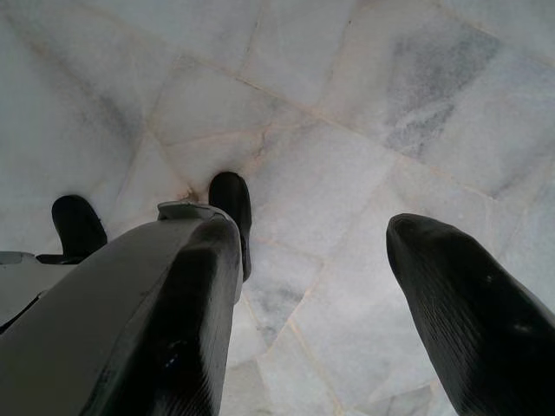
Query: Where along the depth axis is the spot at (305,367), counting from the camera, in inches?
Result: 26.7in
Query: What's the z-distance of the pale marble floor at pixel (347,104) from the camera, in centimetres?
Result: 62.1cm
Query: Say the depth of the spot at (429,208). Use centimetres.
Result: 64.7cm
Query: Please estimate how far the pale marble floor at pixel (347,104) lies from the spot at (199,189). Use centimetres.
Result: 30.4cm
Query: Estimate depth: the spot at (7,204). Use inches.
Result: 24.7in
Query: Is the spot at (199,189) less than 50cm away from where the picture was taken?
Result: No
